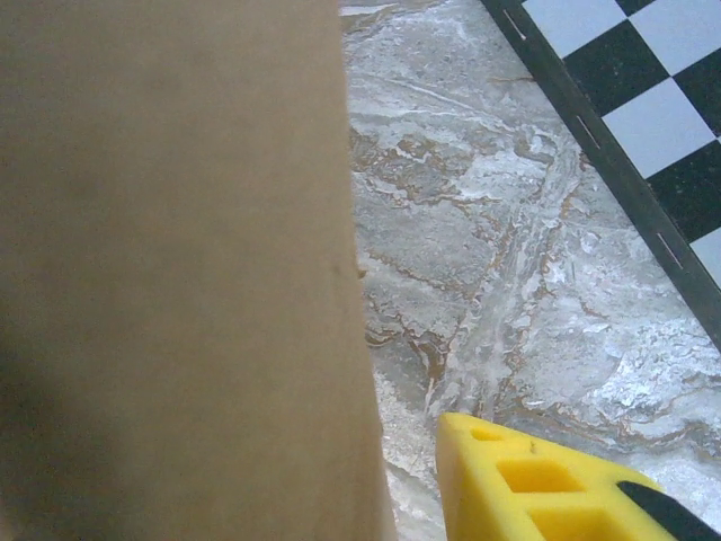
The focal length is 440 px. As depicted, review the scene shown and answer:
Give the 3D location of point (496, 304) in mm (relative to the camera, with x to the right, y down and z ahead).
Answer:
(84, 21, 276)

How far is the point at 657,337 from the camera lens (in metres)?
0.258

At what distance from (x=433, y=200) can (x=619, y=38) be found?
0.132 metres

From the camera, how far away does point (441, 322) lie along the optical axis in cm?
28.1

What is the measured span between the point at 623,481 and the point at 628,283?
234 mm

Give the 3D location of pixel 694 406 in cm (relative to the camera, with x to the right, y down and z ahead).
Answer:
(19.2, 7.8, 25.1)

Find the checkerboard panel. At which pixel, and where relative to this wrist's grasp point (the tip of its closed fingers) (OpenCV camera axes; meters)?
[631, 102], offset (0.142, -0.125, 0.138)

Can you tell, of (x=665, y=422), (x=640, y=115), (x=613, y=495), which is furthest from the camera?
(x=665, y=422)

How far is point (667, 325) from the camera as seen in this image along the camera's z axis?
10.12 inches

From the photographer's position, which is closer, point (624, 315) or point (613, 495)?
point (613, 495)

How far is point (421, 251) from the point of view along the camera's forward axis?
28.7 cm

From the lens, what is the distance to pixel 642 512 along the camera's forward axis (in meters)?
0.056

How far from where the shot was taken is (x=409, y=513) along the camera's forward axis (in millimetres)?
277

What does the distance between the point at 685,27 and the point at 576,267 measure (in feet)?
0.450

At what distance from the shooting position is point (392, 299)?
0.288m

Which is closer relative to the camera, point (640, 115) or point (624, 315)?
point (640, 115)

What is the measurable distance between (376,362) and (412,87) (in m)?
0.185

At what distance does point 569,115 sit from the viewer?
0.262 metres
